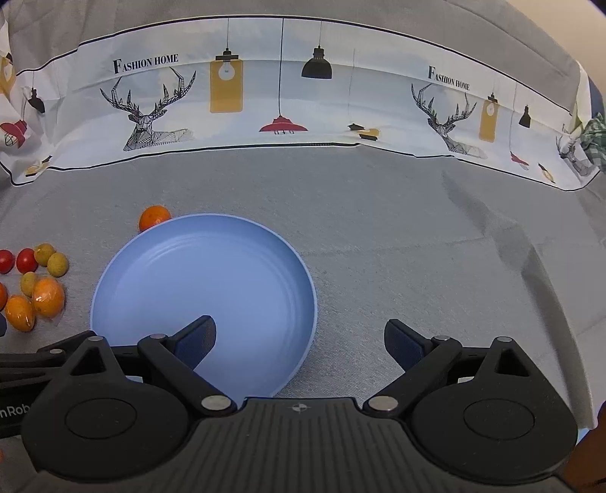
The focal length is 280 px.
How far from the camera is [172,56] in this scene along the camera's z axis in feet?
1.240

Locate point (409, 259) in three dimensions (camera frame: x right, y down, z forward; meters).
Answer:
(0.123, 0.006, 0.303)

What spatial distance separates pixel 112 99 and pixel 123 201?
0.278m

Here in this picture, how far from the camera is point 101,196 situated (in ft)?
1.016

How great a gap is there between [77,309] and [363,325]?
0.281 m

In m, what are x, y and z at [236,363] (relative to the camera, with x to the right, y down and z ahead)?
(-0.051, 0.086, 0.209)

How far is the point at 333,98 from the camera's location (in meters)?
0.486

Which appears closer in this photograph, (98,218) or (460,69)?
(98,218)

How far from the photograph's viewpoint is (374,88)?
0.481m

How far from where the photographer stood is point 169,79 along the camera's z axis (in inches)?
16.04

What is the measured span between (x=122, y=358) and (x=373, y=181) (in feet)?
1.223

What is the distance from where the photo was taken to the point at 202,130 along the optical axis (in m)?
0.426

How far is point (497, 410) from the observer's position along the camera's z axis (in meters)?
0.046

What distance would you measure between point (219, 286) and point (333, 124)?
1.218 feet

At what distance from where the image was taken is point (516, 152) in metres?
0.583

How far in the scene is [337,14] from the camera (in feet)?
1.233

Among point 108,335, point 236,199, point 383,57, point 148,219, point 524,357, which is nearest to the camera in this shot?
point 524,357

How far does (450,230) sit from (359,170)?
155 millimetres

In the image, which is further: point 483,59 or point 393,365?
point 483,59

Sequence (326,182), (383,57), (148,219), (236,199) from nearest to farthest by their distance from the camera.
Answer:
(148,219) → (236,199) → (326,182) → (383,57)

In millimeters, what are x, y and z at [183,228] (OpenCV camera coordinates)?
(-120, -27, 270)

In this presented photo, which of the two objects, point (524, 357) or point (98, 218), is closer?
point (524, 357)

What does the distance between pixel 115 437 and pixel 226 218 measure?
0.829ft
